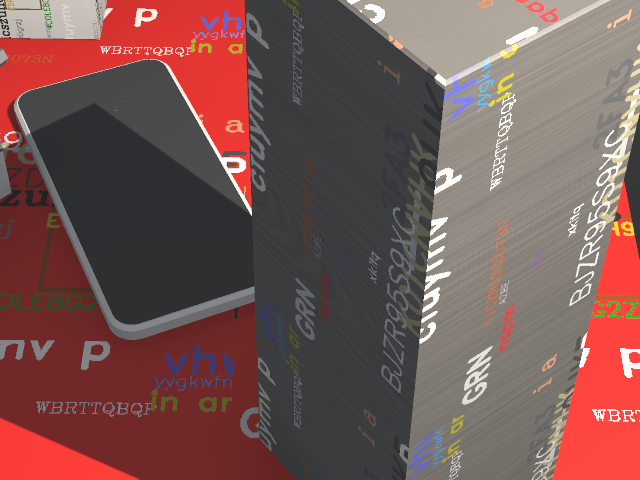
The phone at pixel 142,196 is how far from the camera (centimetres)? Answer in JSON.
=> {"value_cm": 56.7}
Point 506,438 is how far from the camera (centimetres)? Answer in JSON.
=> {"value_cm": 43.8}
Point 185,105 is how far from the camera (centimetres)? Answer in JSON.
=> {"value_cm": 60.5}
